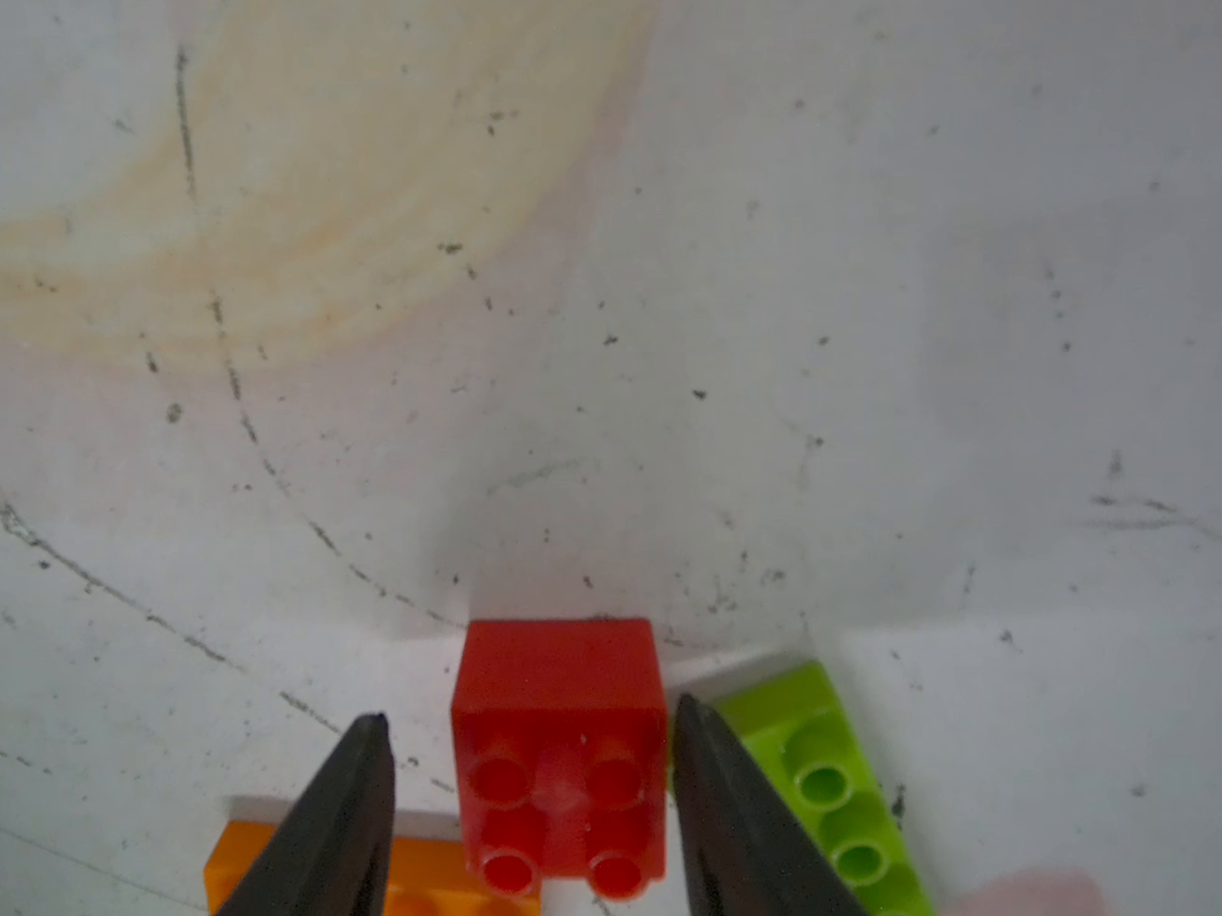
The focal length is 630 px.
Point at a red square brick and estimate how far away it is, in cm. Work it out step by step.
Pixel: (558, 775)
Edges: (455, 760), (666, 760)
Size in the image = 666 - 455 = 211 px
Physical size: about 3.0 cm
Distance from the camera = focal length * physical size / size in the image = 630 * 3.0 / 211 = 9.0 cm
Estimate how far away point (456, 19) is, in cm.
8.4
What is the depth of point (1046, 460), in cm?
9.6
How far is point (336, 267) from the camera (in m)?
0.094
